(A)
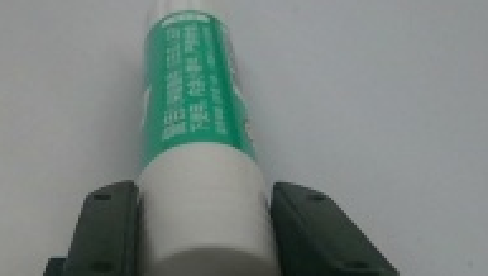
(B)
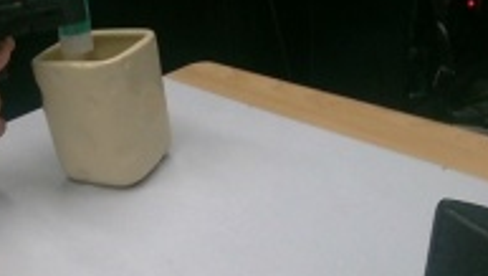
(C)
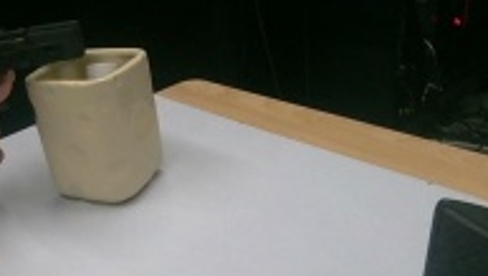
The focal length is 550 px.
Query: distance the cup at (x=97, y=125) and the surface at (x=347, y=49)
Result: 57 inches.
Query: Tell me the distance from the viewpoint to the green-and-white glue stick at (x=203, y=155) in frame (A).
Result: 4 inches.
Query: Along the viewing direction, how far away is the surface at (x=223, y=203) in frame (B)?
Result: 16 inches.
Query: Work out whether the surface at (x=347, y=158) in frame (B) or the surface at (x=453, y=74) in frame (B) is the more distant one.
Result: The surface at (x=453, y=74) in frame (B).
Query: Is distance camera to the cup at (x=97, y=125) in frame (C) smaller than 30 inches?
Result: Yes.
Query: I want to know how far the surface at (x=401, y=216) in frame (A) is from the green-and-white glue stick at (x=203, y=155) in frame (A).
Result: 3 inches.
